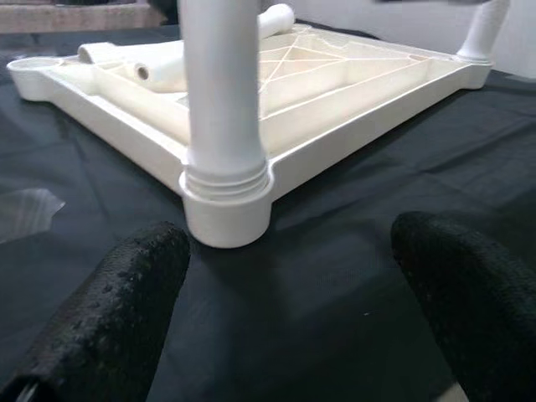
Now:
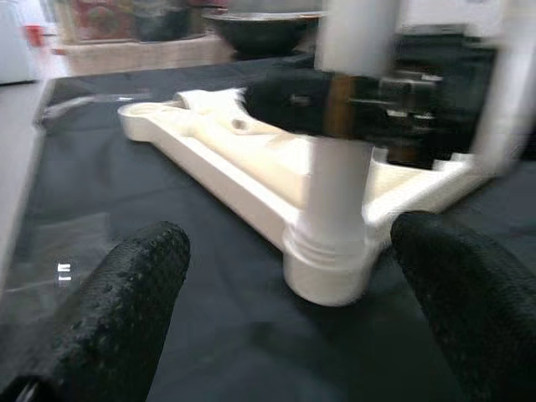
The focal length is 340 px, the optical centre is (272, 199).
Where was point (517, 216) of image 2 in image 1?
[427, 159]
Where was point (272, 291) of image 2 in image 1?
hidden
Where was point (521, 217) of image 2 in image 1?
[431, 160]
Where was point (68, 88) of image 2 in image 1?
out of view
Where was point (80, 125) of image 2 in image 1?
out of view
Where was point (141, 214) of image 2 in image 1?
[26, 171]
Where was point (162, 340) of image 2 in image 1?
on the gripper
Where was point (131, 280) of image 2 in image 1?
on the gripper
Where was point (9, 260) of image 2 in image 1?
out of view
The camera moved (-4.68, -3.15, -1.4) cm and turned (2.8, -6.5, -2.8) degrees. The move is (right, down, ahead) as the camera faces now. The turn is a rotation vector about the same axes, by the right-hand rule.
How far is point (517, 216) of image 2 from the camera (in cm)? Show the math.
In image 1: (427, 159)
Lens distortion: small
Without the rotation = (427, 159) rotated by (-2.8, 6.5, 2.8) degrees = (477, 183)
Shift in x = 477 - 517 = -40 px
Pixels from centre = 477 - 272 = 205 px
Depth = (focal length · move right - pixels from centre · move ahead) / shift = (340 · (-4.68) - 205 · (-1.4)) / (-40) = (-1591.2 - (-287)) / (-40) = -1304.2 / (-40) = 32.6 cm
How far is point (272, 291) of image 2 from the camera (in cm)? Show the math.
In image 1: hidden, so can't triangulate
Depth by eye ≈ 23.6 cm
